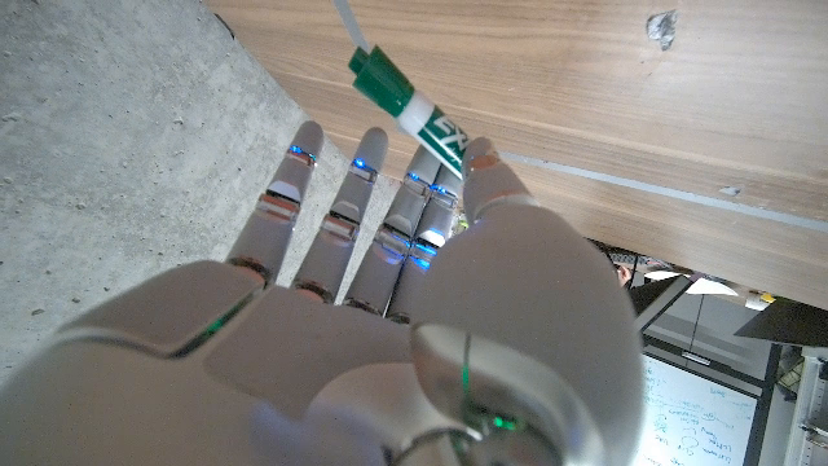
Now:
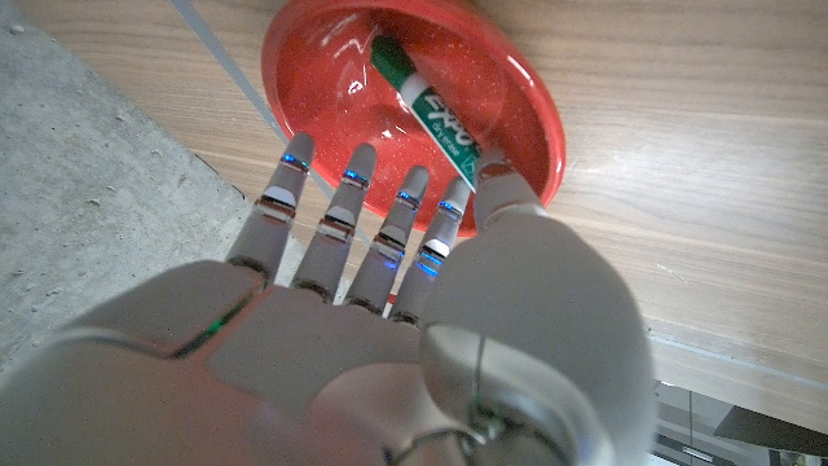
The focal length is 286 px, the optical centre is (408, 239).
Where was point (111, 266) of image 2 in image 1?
[78, 97]
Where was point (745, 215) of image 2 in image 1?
out of view
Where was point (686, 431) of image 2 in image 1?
[687, 340]
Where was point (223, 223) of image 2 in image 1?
[212, 69]
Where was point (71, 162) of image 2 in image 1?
out of view
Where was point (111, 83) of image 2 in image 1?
out of view
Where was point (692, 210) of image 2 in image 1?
out of view
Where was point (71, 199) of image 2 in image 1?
out of view
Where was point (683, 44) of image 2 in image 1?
out of view
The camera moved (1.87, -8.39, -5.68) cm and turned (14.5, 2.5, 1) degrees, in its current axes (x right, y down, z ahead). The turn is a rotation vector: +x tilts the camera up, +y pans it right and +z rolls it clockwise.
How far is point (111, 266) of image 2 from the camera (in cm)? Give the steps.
Same point in image 1: (78, 97)
Lens distortion: small, but non-square pixels can throw off triangulation
Depth ~ 36.3 cm
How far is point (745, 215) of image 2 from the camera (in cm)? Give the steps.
Same point in image 1: out of view, so can't triangulate
Depth ~ 18.0 cm
